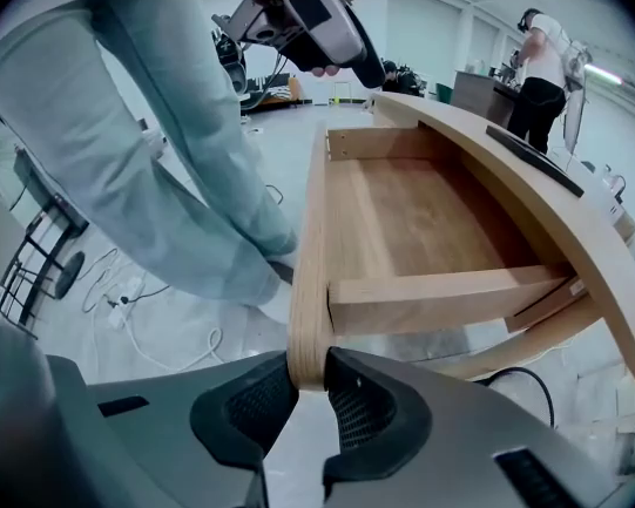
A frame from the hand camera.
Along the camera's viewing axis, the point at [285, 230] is 20.2 in out.
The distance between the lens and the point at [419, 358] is 15.6 in.
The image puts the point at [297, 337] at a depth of 3.5 in.
